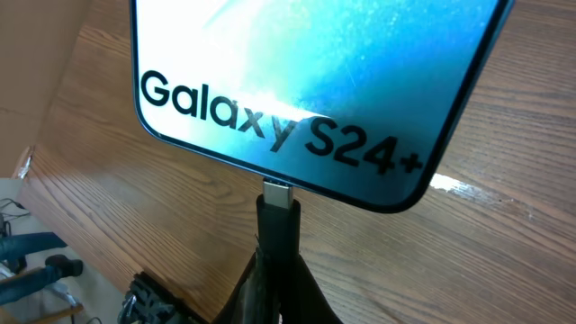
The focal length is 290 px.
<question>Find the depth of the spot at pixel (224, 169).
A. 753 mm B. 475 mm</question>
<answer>B</answer>
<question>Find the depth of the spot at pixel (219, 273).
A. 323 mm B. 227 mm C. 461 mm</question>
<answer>C</answer>
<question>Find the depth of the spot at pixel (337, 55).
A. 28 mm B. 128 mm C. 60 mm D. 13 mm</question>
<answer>C</answer>
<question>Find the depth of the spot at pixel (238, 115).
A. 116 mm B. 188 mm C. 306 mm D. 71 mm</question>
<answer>D</answer>
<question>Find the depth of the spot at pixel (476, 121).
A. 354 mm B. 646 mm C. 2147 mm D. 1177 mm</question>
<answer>A</answer>
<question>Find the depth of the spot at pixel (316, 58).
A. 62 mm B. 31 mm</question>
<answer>A</answer>
